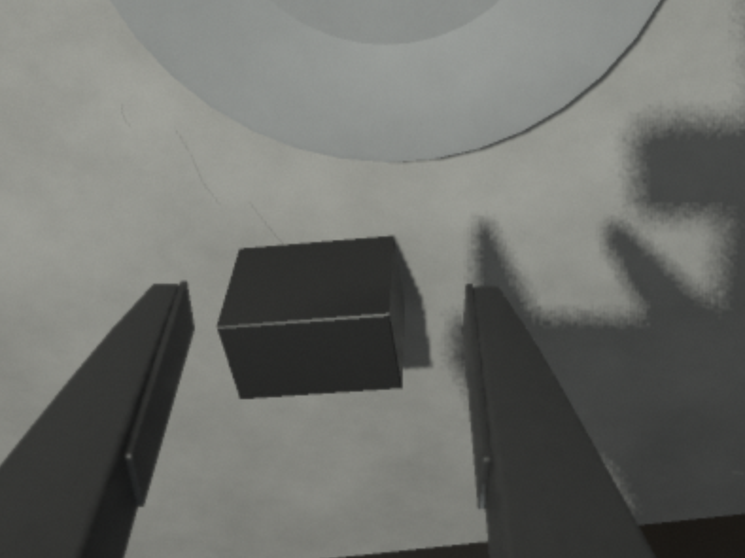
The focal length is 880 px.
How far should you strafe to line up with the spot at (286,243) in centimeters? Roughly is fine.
Should be 4 centimeters to the left.

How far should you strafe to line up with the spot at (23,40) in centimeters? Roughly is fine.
Should be 15 centimeters to the left.

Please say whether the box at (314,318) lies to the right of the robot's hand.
no

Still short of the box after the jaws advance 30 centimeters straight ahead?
no

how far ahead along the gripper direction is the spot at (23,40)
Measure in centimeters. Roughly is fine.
Approx. 24 centimeters.

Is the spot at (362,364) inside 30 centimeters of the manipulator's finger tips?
yes

